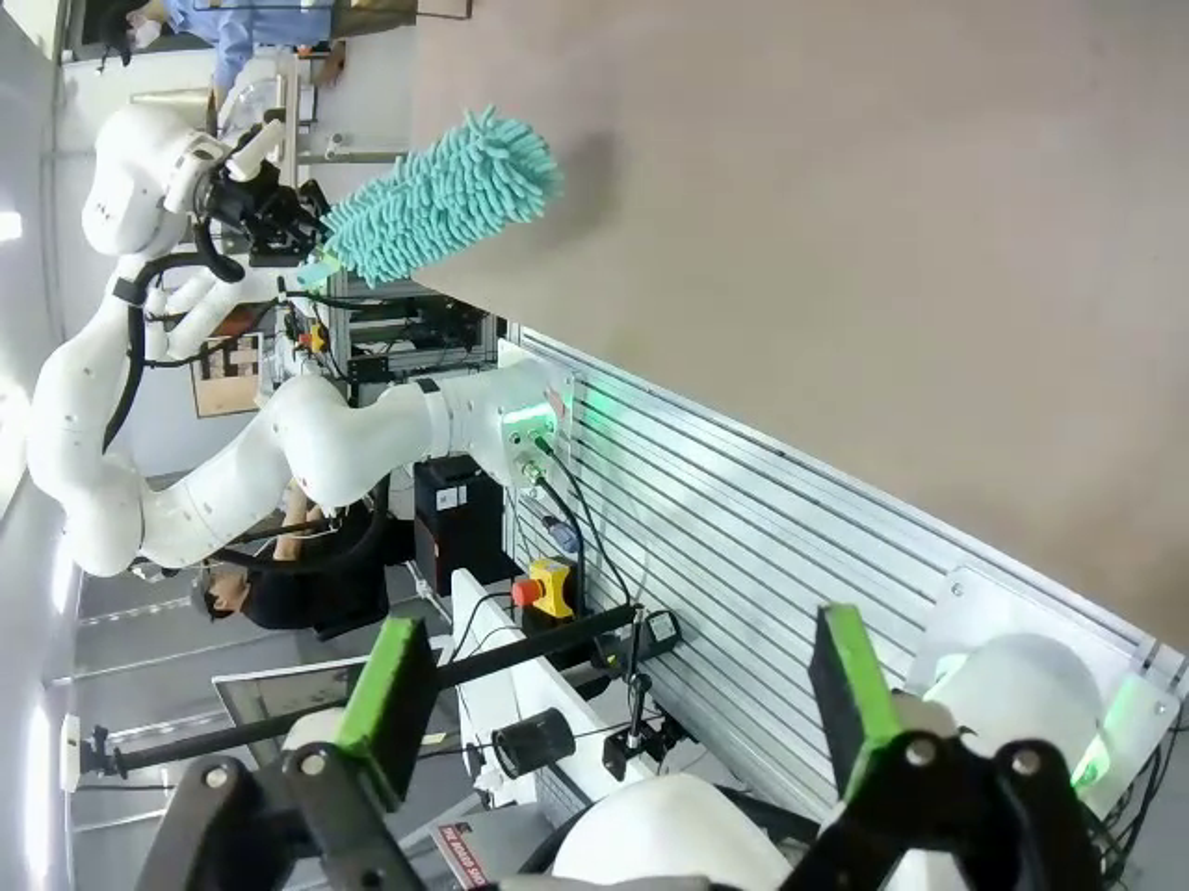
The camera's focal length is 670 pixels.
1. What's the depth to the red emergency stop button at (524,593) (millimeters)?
Roughly 1003 mm
